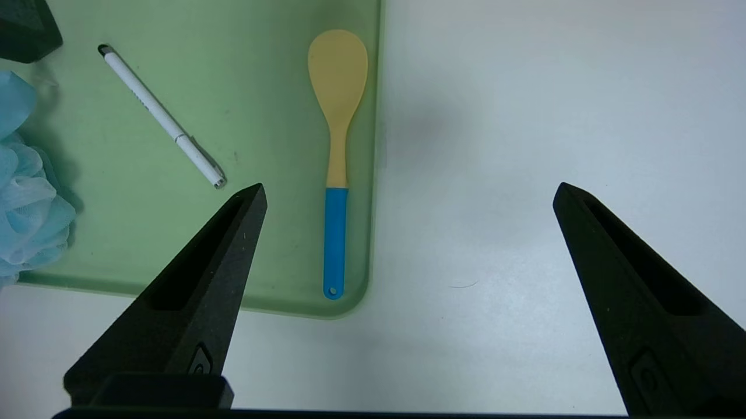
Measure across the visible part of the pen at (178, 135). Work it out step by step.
Real span: about 13.8 cm
Edge pixels: (99, 45), (222, 185)
Span in the image = sqrt((222 - 99)^2 + (185 - 45)^2) = 186 px
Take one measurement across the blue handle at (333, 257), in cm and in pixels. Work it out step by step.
Real span: about 7.8 cm
Edge pixels: (332, 299), (337, 188)
Span in the image = sqrt((337 - 332)^2 + (299 - 188)^2) = 111 px
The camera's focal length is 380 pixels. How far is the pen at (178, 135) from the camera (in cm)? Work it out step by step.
Distance from the camera = focal length * real span / span in the image = 380 * 13.8 / 186 = 28.2 cm
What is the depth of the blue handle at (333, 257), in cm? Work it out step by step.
Distance from the camera = focal length * real span / span in the image = 380 * 7.8 / 111 = 26.7 cm
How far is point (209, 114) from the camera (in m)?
0.28
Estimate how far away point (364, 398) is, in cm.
28.9
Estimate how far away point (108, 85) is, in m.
0.29
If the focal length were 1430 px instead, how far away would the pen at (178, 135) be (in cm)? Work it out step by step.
Distance from the camera = focal length * real span / span in the image = 1430 * 13.8 / 186 = 106.1 cm
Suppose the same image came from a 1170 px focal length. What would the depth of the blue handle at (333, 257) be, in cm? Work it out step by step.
Distance from the camera = focal length * real span / span in the image = 1170 * 7.8 / 111 = 82.2 cm
